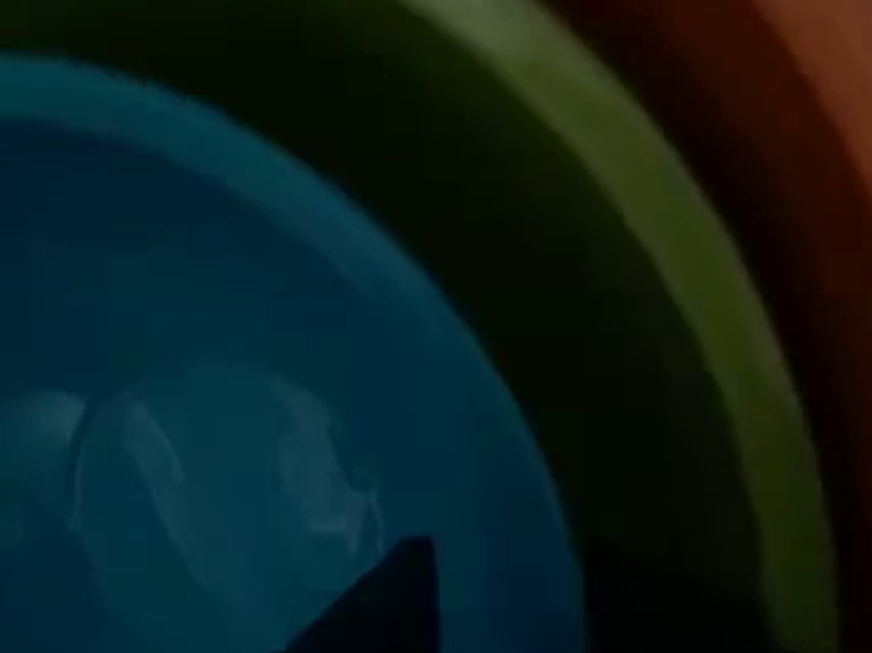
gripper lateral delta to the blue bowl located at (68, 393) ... 2.8 in left
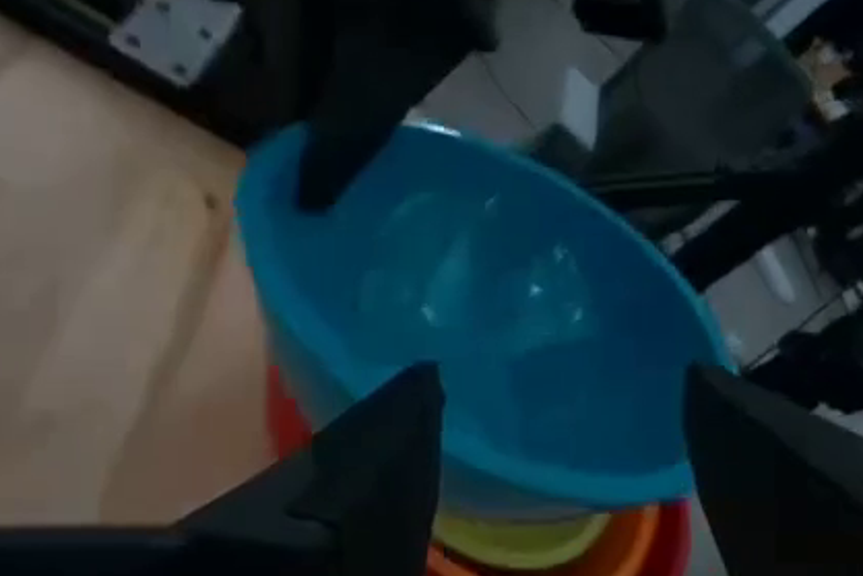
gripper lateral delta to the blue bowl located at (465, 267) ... 1.1 in left
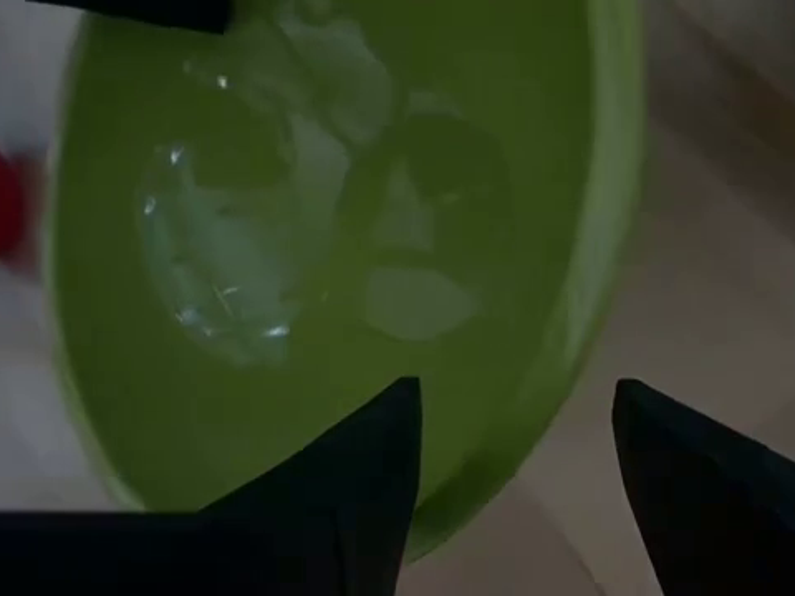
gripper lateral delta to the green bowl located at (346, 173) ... 2.0 in left
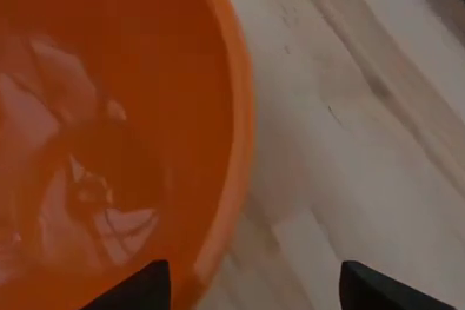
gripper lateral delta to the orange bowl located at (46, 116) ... 3.9 in left
